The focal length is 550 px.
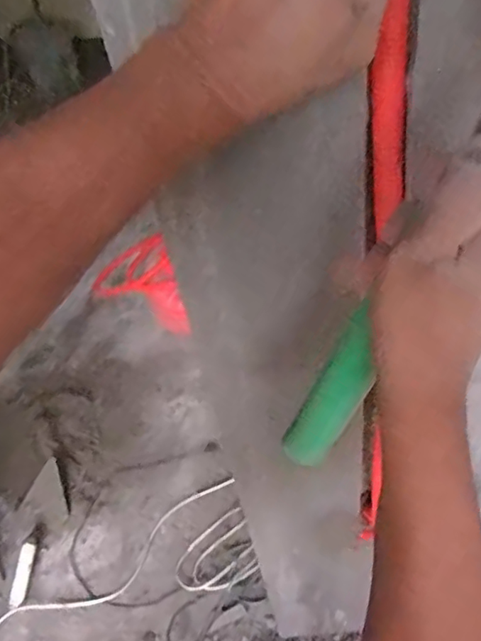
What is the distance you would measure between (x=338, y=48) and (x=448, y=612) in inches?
10.09

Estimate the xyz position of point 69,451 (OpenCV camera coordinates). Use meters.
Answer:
(-0.470, 0.369, 1.595)

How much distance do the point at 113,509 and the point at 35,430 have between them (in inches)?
14.06

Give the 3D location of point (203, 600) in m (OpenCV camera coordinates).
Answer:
(-0.082, 0.659, 1.290)

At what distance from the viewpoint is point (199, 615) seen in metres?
1.27

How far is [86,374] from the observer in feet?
5.84

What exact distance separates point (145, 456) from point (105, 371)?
348 millimetres

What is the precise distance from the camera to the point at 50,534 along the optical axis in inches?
56.97

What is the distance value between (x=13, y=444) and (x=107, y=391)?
289 mm

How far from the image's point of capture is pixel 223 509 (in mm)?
1419

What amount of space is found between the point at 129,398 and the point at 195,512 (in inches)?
17.25

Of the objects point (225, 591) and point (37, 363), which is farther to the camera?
point (37, 363)

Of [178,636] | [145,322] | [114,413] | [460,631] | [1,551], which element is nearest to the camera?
[460,631]

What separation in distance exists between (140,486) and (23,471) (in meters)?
0.34

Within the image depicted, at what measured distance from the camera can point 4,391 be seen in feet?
5.58

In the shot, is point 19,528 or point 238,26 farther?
point 19,528

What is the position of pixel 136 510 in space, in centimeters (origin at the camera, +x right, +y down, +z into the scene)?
(-26.6, 50.0, 146.7)

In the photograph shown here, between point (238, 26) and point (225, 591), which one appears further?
point (225, 591)

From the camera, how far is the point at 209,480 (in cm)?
146.4

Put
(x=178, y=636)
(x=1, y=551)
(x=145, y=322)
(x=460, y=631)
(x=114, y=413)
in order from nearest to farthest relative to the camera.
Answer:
(x=460, y=631) < (x=178, y=636) < (x=1, y=551) < (x=114, y=413) < (x=145, y=322)

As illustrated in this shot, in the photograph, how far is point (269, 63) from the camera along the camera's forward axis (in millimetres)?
240

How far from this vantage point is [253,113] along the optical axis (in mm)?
251

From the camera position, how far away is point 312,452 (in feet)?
1.17
